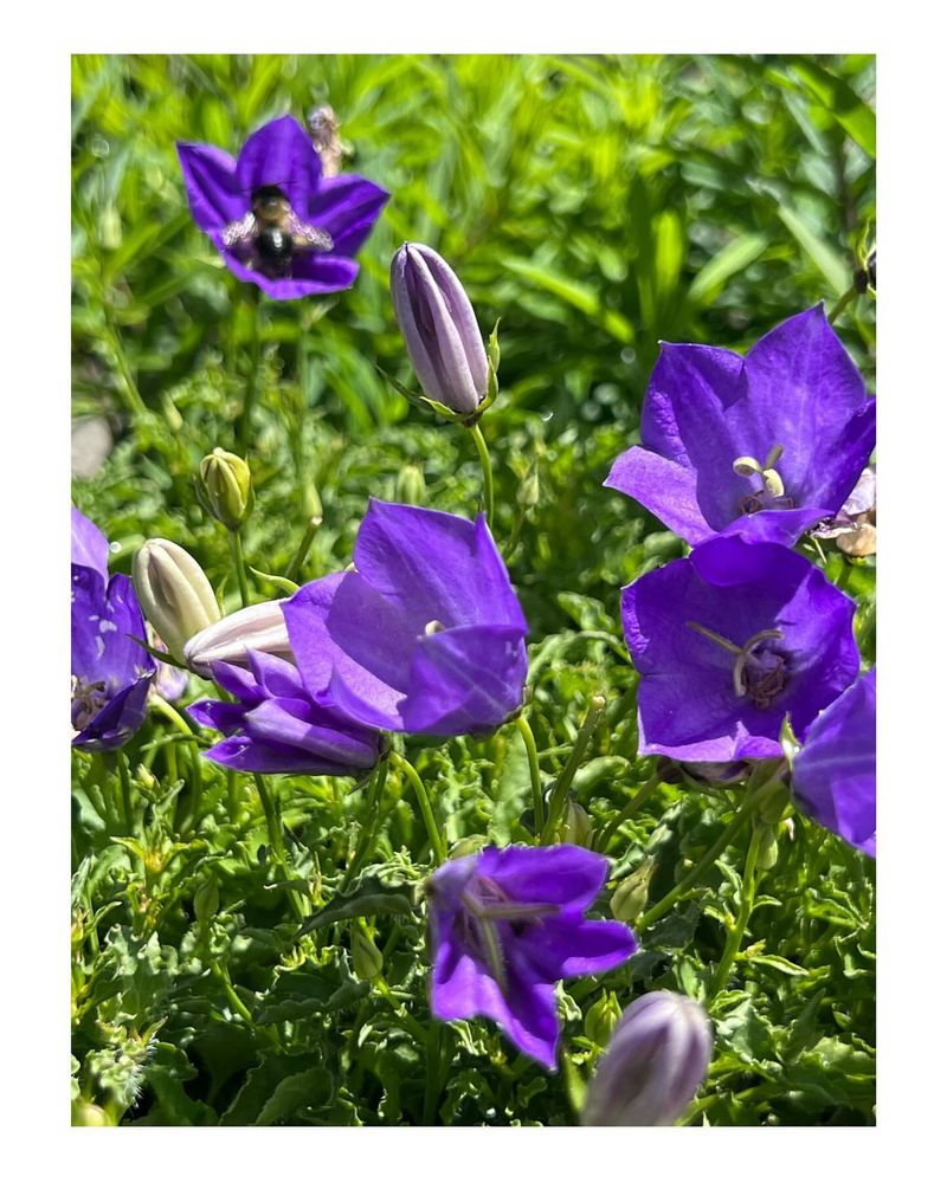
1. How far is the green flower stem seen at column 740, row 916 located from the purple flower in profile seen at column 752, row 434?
3.0 inches
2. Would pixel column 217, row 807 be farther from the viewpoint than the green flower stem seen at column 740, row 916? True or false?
True
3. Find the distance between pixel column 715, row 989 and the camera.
13.4 inches
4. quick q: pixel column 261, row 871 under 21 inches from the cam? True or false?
True
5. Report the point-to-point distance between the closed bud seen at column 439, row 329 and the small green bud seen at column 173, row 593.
2.4 inches
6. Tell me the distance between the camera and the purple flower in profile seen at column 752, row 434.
12.9 inches
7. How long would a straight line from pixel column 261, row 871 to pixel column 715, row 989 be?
3.3 inches
